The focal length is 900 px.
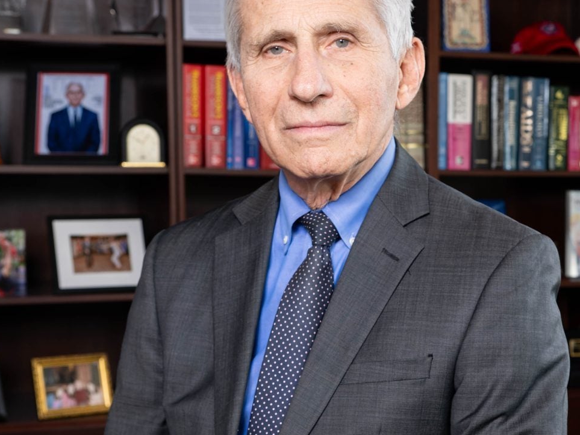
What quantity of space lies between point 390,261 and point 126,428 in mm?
438

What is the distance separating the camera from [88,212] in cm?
299

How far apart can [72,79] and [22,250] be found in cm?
55

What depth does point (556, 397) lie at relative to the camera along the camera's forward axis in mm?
1057

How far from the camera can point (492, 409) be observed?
1.02 meters

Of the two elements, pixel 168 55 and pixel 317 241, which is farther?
pixel 168 55

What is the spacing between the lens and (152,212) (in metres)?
2.91

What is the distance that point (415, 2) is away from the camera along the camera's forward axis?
2.90m

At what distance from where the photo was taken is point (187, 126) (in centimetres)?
275

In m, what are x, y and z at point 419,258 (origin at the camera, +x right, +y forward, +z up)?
(0.16, 1.13, -0.05)

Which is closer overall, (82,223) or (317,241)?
(317,241)

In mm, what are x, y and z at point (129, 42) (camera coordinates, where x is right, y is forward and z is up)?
(-472, 2643, 515)

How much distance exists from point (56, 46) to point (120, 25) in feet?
0.66

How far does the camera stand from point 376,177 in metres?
1.21

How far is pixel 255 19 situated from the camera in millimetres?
1122

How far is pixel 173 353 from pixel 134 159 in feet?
5.21

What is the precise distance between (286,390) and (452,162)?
195 centimetres

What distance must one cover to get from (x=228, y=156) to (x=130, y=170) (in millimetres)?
315

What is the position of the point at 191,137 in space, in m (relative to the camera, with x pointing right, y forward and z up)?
(-0.30, 2.76, 0.25)

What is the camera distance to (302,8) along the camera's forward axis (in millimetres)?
1089

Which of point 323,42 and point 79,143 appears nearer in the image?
point 323,42
